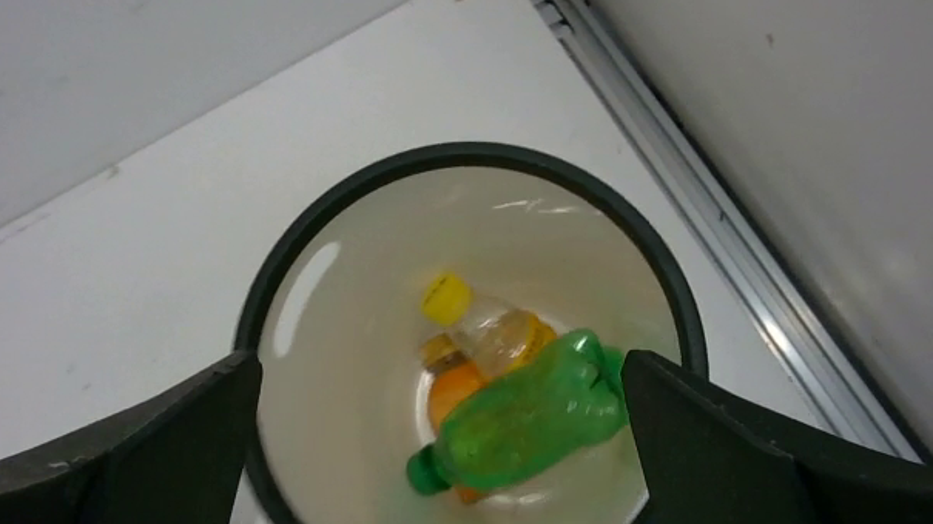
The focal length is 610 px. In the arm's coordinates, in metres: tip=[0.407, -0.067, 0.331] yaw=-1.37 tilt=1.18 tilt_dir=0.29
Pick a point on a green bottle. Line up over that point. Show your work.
Green bottle: pixel (557, 404)
Spot straight below the gripper: (519, 424)
Error right in the image: about 0.020 m
Error up in the image: about 0.009 m
Image right, in the arm's axes = (cos(yaw), sin(yaw)) = (cos(-1.37), sin(-1.37)) = (0.199, -0.980)
Image up, in the arm's axes = (-sin(yaw), cos(yaw)) = (0.980, 0.199)
Move = error right * image right + error up * image up = 0.020 * (0.199, -0.980) + 0.009 * (0.980, 0.199) = (0.013, -0.018) m
Target = tip + move = (0.407, -0.067) + (0.013, -0.018) = (0.420, -0.085) m
Length of the move = sqrt(0.013^2 + (-0.018)^2) = 0.022 m
Lined up before moving (within 0.02 m)? 0.022 >= 0.02, so no
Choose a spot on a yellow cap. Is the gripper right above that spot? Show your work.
Yellow cap: pixel (447, 299)
Spot straight below the gripper: (519, 424)
Error right in the image: about -0.038 m
Error up in the image: about 0.070 m
Image right, in the arm's axes = (cos(yaw), sin(yaw)) = (cos(-1.37), sin(-1.37)) = (0.199, -0.980)
Image up, in the arm's axes = (-sin(yaw), cos(yaw)) = (0.980, 0.199)
Move = error right * image right + error up * image up = -0.038 * (0.199, -0.980) + 0.070 * (0.980, 0.199) = (0.061, 0.051) m
Target = tip + move = (0.407, -0.067) + (0.061, 0.051) = (0.468, -0.016) m
Length of the move = sqrt(0.061^2 + 0.051^2) = 0.080 m
Lined up (within 0.02 m)? 0.080 >= 0.02, so no
